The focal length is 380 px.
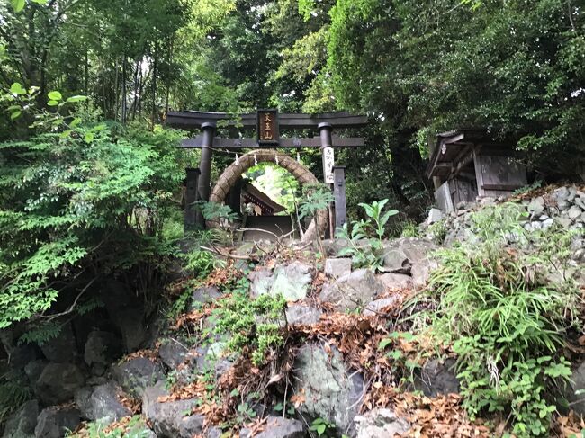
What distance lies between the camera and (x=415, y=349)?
3.54 metres

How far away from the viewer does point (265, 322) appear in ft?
13.5

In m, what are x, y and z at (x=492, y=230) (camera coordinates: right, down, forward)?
(2.21, 0.13, 4.15)

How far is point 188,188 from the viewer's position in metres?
8.45

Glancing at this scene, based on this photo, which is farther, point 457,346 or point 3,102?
point 3,102

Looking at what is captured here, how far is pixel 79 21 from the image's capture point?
7121mm

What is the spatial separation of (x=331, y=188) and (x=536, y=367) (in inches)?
286

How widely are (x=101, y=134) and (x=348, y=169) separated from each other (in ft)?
32.6

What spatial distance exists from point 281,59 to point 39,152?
1355 centimetres

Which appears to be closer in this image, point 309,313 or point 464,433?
point 464,433

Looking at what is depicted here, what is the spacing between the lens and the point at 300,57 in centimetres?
1355

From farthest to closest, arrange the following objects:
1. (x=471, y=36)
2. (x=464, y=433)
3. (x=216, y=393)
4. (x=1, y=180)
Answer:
(x=471, y=36)
(x=1, y=180)
(x=216, y=393)
(x=464, y=433)

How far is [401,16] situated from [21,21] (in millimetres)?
8290

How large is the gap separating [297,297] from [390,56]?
8.22m

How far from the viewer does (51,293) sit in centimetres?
495

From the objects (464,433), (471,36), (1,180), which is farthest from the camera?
(471,36)

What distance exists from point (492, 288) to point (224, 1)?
44.8ft

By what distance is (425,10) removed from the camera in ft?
29.3

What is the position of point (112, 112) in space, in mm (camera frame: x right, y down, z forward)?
(-4138, -2448, 8680)

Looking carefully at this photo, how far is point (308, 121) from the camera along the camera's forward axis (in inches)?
416

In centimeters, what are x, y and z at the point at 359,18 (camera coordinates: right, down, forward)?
(193, -578, 1084)

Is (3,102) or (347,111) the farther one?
(347,111)

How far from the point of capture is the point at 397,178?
44.2 ft
